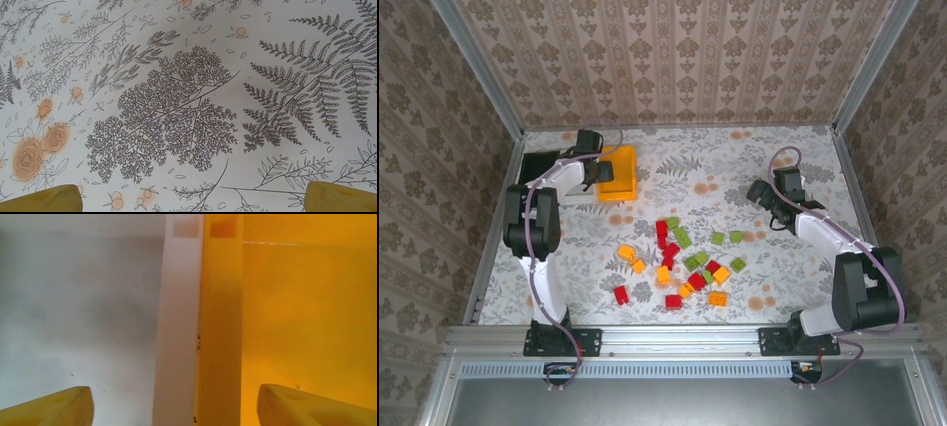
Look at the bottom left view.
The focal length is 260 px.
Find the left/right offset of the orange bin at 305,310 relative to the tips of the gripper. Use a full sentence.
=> The side-to-side move that centers the gripper on the orange bin at 305,310 is 7.3 centimetres right.
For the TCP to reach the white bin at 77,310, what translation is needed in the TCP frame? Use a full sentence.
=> Expressed in the hand's own frame, the displacement to the white bin at 77,310 is 5.5 centimetres left, 0.6 centimetres up and 5.7 centimetres forward.
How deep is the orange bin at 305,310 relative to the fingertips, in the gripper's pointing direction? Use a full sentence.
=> Along the gripper's pointing direction, the orange bin at 305,310 lies ahead of the fingertips by 5.5 centimetres.
